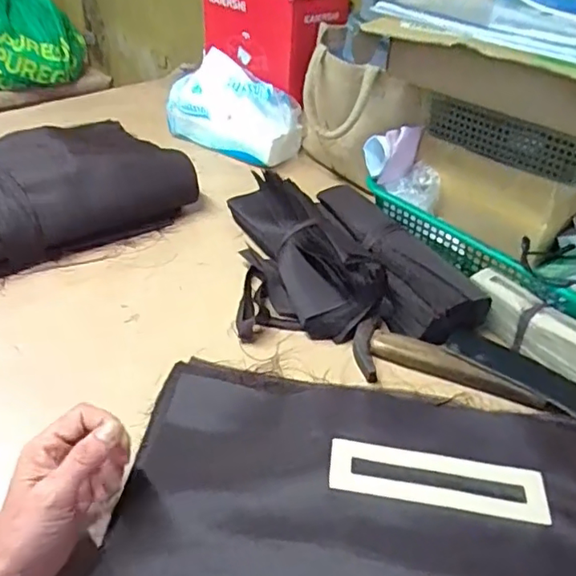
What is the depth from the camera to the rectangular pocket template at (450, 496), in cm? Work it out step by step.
Edges: (329, 463), (548, 499)
True size across the line of sight: about 16.4 cm
Size in the image = sqrt((548 - 329)^2 + (499 - 463)^2) = 222 px
Focal length: about 570 px
Distance from the camera = focal length * true size / size in the image = 570 * 16.4 / 222 = 42.1 cm
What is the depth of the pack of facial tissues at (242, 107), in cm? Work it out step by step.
Edges: (176, 80), (293, 156)
True size across the line of sight: about 23.2 cm
Size in the image = sqrt((293 - 176)^2 + (156 - 80)^2) = 140 px
Distance from the camera = focal length * true size / size in the image = 570 * 23.2 / 140 = 94.5 cm
